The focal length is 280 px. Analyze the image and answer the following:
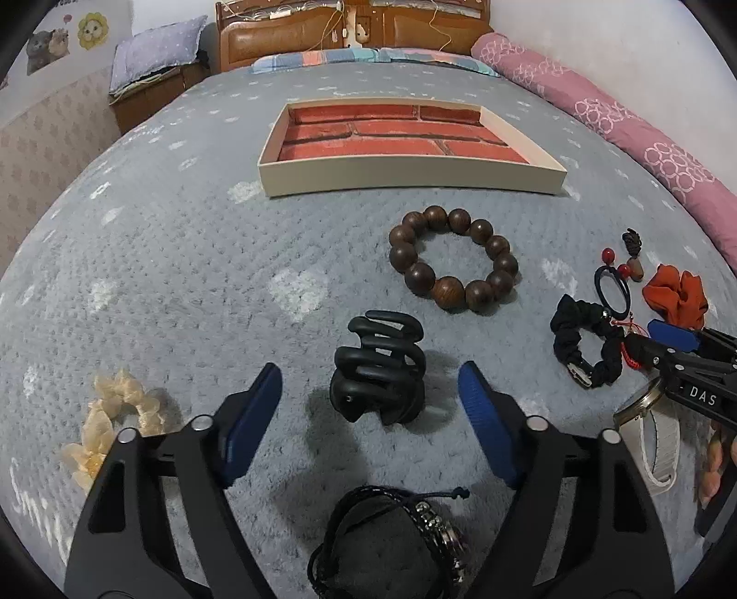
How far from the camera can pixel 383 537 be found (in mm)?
92

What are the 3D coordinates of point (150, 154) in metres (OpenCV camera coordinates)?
(-0.411, -0.262, 0.369)

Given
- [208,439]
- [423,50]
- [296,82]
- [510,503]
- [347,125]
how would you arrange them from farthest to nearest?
[423,50]
[296,82]
[347,125]
[510,503]
[208,439]

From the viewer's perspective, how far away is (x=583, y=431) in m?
0.115

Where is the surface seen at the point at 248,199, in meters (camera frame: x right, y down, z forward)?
(-0.116, -0.090, 0.246)

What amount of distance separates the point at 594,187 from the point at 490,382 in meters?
0.379

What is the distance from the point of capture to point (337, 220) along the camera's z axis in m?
0.223

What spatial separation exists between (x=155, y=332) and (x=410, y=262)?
0.180 meters

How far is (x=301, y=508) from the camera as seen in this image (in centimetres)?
10.0

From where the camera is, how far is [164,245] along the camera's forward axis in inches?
8.06

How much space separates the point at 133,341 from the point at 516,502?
0.728 ft

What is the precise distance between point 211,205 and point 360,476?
26.4cm

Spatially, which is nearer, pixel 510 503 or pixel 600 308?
pixel 510 503

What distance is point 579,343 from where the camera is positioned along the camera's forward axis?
0.506 ft

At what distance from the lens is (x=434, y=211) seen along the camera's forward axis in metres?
0.210

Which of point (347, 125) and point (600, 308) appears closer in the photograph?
point (600, 308)

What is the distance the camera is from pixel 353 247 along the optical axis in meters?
0.204
